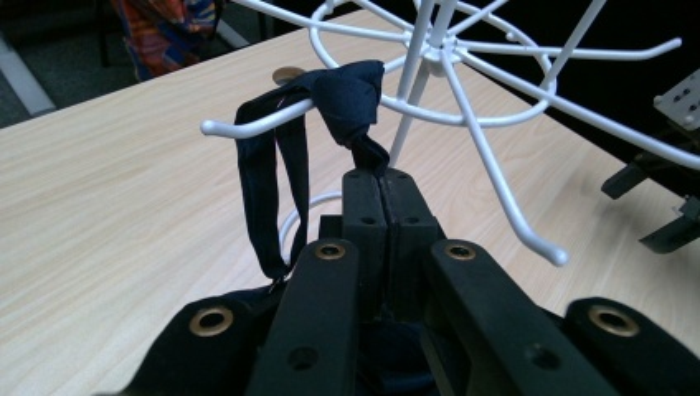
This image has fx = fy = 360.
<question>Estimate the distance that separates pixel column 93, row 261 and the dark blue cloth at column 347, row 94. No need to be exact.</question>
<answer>270 millimeters</answer>
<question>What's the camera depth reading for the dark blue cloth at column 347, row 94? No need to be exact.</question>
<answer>99 millimeters</answer>
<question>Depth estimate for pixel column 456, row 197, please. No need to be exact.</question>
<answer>374 millimeters</answer>
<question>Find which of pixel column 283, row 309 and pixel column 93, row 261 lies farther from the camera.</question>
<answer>pixel column 93, row 261</answer>
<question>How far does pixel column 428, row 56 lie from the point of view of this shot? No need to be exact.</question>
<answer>145 millimeters</answer>
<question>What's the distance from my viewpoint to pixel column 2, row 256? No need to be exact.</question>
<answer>261 millimeters</answer>
